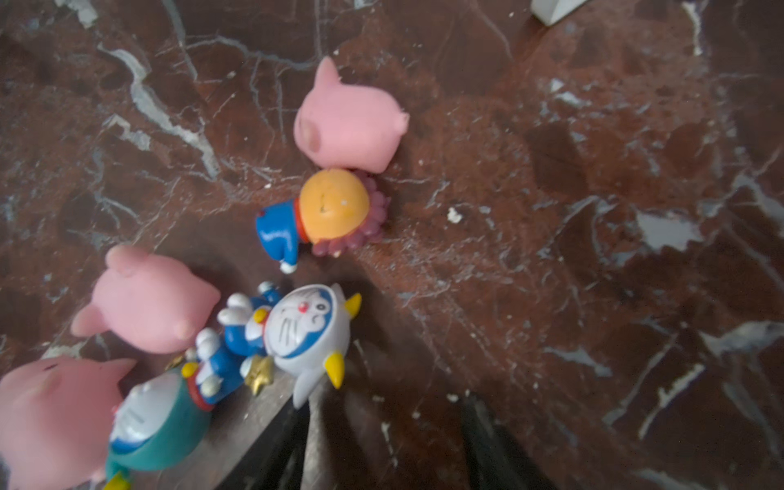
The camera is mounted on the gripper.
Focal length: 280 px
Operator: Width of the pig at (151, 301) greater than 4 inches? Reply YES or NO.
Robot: NO
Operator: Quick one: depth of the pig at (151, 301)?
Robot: Looks like 0.100 metres.
